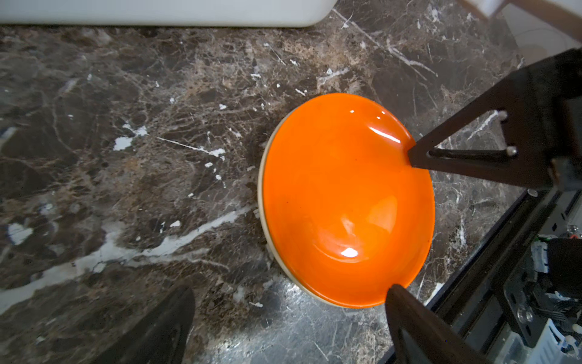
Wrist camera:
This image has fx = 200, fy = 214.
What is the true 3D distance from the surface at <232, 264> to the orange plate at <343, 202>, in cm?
9.4
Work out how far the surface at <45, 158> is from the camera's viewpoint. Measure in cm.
11.4
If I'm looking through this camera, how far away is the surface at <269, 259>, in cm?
14.7
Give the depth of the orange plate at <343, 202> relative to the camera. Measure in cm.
16.5
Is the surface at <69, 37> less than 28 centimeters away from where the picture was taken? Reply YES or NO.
YES
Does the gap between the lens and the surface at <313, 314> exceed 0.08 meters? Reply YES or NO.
YES
